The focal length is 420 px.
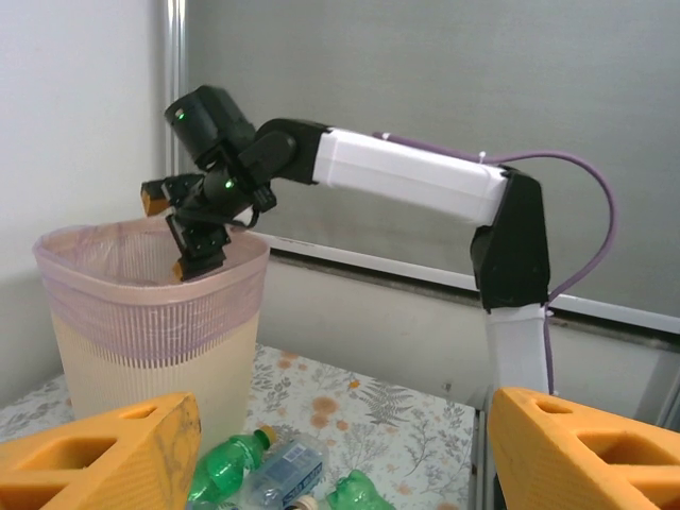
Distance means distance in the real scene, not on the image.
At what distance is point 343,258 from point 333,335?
20.9cm

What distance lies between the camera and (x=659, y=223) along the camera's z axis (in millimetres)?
702

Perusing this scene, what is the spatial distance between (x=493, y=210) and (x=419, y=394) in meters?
0.510

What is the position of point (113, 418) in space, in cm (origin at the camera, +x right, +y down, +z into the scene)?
(-4.2, 3.1, 7.8)

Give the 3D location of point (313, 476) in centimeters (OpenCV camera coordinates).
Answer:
(-2.9, 29.4, 55.3)

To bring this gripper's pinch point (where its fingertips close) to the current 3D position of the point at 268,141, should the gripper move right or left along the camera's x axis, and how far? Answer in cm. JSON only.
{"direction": "left", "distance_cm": 6.7}

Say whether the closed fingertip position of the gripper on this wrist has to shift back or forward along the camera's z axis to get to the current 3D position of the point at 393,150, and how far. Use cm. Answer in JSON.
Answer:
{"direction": "forward", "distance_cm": 30.2}

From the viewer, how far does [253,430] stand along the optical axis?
0.662m

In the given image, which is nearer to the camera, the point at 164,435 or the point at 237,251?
the point at 164,435

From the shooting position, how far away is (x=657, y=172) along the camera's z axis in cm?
68.2

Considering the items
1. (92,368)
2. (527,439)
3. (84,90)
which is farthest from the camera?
(84,90)

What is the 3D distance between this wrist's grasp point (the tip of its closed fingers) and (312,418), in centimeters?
65.7

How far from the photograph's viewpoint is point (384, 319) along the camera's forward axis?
944mm

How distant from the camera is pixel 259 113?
882 mm

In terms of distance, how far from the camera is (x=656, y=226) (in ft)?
2.312

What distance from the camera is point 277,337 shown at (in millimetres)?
1053

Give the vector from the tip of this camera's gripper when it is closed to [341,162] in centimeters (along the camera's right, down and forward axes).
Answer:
(0.4, -12.5, 31.0)

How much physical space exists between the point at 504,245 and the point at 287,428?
0.467m

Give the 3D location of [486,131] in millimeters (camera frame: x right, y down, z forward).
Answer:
(271, -223, 750)

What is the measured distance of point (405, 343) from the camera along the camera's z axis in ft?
3.098

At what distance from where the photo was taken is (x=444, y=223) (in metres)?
0.823

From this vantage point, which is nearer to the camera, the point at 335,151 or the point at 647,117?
the point at 335,151

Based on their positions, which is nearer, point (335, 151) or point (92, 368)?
point (335, 151)

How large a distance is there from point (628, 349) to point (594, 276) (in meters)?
0.164

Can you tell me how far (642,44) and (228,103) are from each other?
2.112 feet

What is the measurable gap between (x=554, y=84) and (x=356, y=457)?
26.94 inches

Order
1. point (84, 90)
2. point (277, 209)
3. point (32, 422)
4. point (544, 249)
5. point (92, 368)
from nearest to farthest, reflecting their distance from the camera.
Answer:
point (544, 249), point (92, 368), point (32, 422), point (84, 90), point (277, 209)
